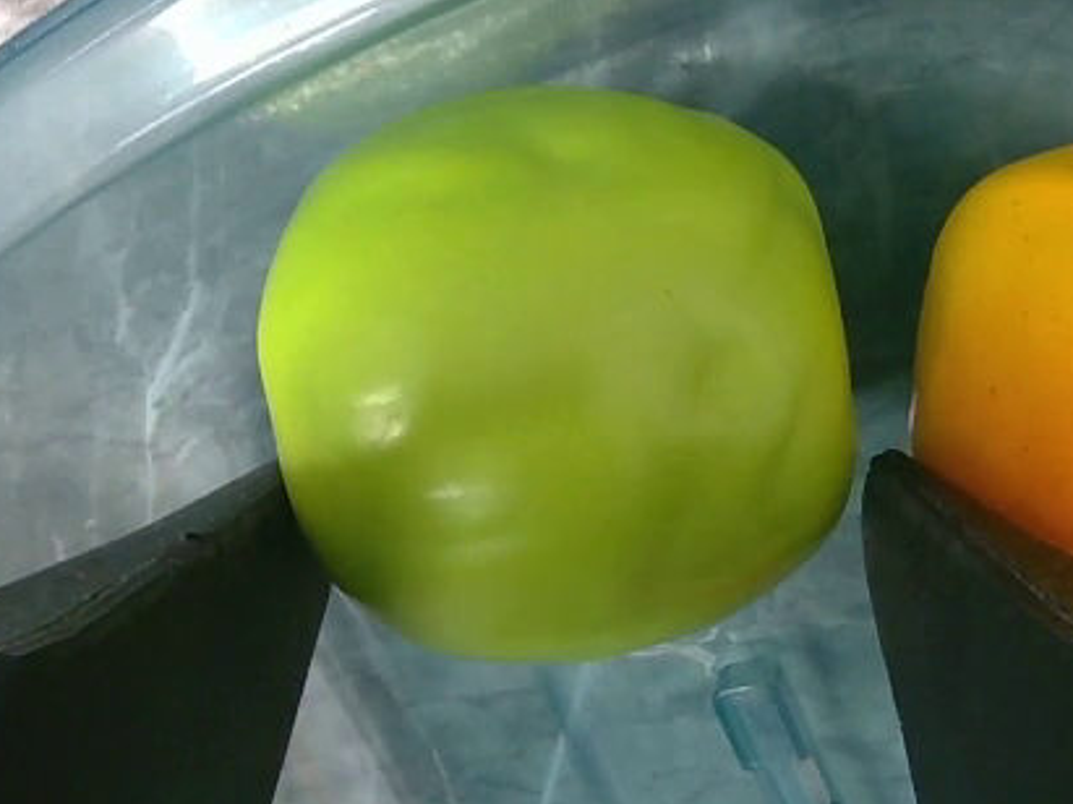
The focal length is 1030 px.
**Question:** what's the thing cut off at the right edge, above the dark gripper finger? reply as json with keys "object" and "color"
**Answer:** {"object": "rounded, smooth item, maybe a fruit or vegetable", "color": "orange-yellow"}

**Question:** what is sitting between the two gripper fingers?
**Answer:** a shiny green, rounded fruit or vegetable is between the two fingers.

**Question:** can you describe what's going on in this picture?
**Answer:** a gripper with two dark fingers is reaching around a glossy green, roundish fruit or vegetable. part of an orange-yellow one shows at the right edge. they seem to be in a clear, bluish see-through container over a grey marbled surface.

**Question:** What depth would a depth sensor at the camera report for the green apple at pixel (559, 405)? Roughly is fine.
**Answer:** 106 millimeters

